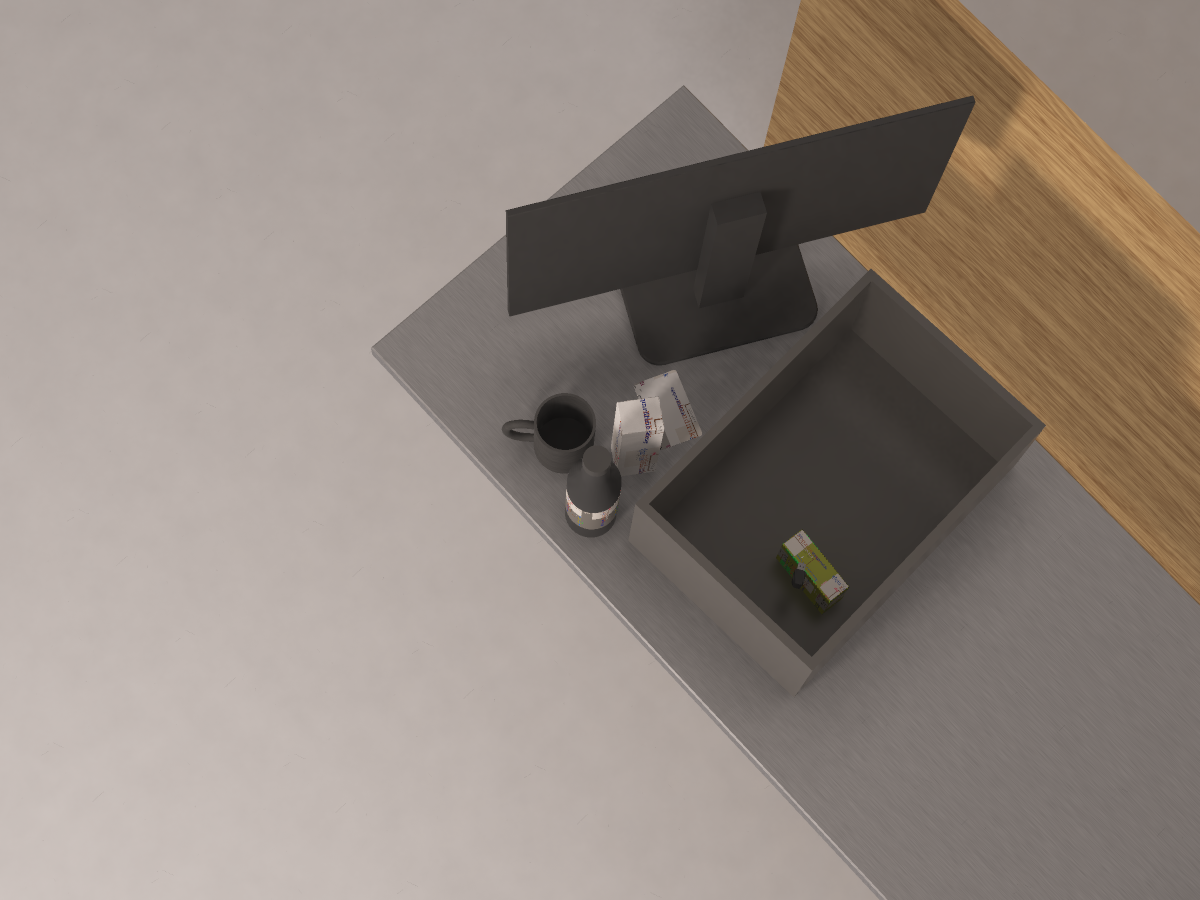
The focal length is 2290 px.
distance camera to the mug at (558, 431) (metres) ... 2.66
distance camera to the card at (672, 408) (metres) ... 2.67
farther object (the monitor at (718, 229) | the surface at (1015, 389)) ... surface at (1015, 389)
